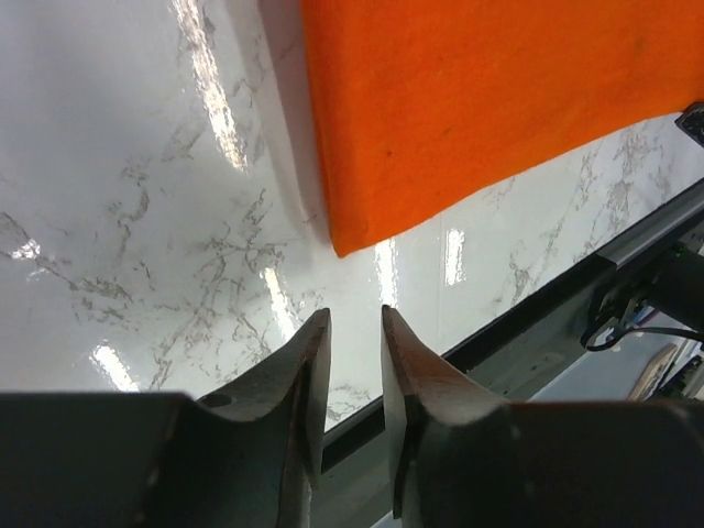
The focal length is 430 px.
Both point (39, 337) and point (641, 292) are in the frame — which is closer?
point (39, 337)

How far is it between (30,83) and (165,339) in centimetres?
8.4

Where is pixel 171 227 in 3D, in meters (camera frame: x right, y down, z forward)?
(-0.055, -0.011, 0.127)

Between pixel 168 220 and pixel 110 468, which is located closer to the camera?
pixel 110 468

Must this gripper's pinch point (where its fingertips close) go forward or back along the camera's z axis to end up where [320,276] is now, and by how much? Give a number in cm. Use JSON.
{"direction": "forward", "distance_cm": 2.3}

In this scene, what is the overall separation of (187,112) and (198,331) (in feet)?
0.247

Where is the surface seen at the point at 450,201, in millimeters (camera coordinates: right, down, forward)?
(39, -27, 182)

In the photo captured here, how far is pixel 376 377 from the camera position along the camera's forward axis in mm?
236

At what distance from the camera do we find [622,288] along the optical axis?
375 millimetres

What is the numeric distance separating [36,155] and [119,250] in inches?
1.24

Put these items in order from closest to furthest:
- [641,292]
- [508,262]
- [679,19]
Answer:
[679,19]
[508,262]
[641,292]

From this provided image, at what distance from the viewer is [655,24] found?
0.191 m

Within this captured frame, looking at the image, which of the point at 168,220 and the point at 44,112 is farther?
the point at 168,220

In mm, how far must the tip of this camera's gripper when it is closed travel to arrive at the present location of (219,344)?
52

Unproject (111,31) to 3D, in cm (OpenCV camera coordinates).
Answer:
(-5.5, -5.3, 9.6)

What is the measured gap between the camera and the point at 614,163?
27.0cm

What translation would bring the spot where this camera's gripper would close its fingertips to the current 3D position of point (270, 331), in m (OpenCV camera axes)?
(-0.033, 0.008, 0.022)

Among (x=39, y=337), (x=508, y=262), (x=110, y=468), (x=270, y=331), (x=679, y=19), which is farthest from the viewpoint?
(x=508, y=262)

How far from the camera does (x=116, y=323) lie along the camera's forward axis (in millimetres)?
132

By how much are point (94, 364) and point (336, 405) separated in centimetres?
12.4

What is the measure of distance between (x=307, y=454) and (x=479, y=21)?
0.464 feet

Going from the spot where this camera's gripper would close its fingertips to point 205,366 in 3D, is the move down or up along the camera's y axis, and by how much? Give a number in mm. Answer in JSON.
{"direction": "down", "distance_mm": 19}

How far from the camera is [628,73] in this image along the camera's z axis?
198 mm

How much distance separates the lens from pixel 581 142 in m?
0.213

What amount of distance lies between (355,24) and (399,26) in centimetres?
1.5

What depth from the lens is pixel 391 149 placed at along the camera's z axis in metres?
0.147

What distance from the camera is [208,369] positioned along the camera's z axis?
0.163m
